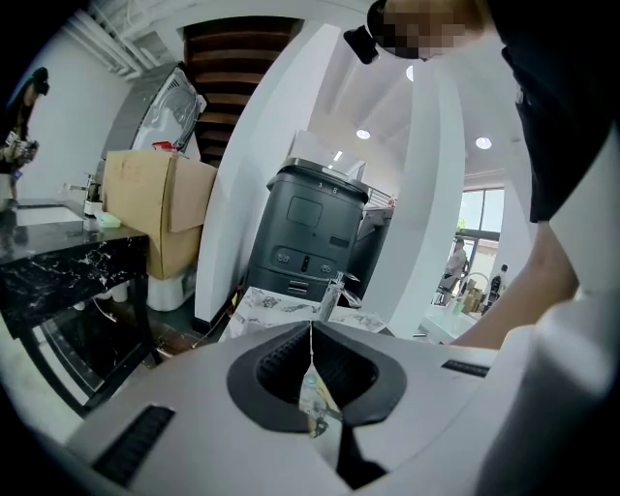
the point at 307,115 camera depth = 193.3 centimeters
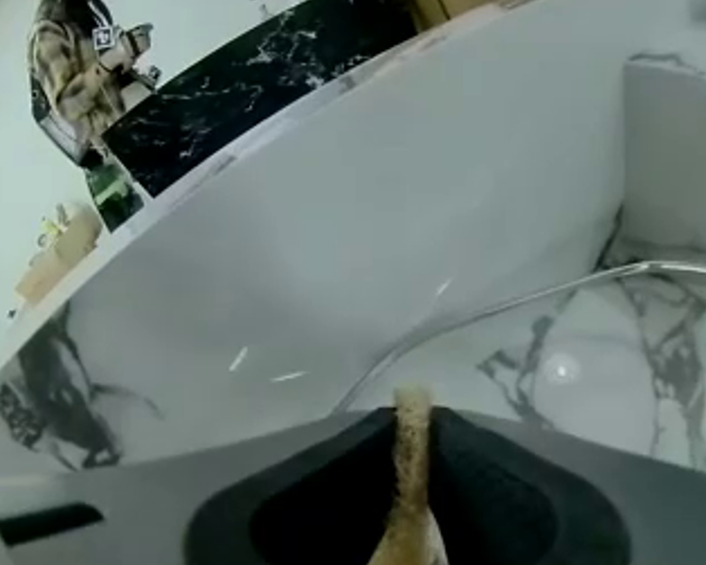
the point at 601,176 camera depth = 13.9 centimeters
